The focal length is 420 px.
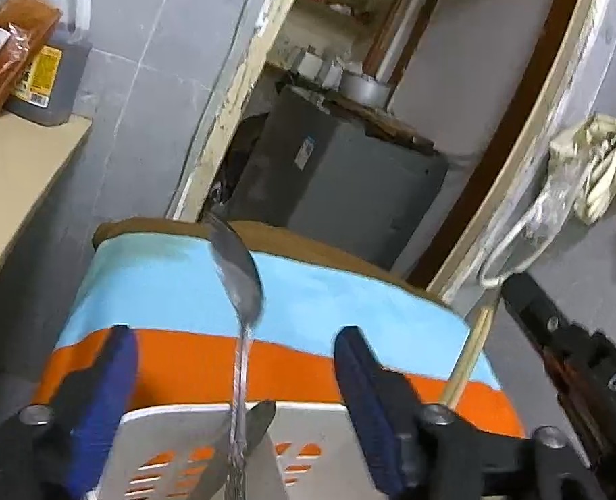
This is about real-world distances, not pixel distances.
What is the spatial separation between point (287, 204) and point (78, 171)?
73.5 centimetres

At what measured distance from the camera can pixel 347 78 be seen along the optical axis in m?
1.465

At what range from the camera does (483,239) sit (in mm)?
1028

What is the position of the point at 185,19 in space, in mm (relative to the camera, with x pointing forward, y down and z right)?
(584, -378, -188)

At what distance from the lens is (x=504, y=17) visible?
4.158 ft

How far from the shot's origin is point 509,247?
1023mm

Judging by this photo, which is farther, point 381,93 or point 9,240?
point 381,93

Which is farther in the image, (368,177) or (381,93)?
(381,93)

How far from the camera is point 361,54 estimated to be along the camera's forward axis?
6.465 feet

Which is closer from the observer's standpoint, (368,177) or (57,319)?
(57,319)

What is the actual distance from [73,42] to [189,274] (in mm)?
397

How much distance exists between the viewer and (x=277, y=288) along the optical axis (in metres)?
0.440

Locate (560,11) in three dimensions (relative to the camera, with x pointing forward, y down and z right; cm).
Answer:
(84.4, -61.8, 72.8)

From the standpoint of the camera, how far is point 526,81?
0.954 m

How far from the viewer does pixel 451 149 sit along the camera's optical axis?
1.443m

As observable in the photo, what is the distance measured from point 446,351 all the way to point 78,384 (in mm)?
515

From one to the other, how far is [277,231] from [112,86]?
0.380 metres
